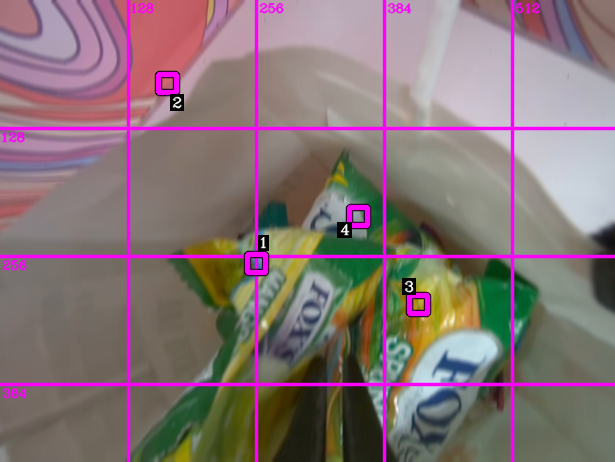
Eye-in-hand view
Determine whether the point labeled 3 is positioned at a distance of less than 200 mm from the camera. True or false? true
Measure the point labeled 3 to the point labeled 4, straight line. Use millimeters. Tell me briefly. The estimated distance from the point labeled 4 to the point labeled 3 is 48 mm.
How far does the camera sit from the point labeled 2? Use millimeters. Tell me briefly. Relative to the camera, the point labeled 2 sits at a depth of 476 mm.
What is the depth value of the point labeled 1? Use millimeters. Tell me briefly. Looking through the camera, the point labeled 1 is about 94 mm away.
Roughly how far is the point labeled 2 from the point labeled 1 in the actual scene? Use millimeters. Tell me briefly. Straight-line distance, the point labeled 2 to the point labeled 1: 512 mm.
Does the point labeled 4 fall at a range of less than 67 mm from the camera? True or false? false
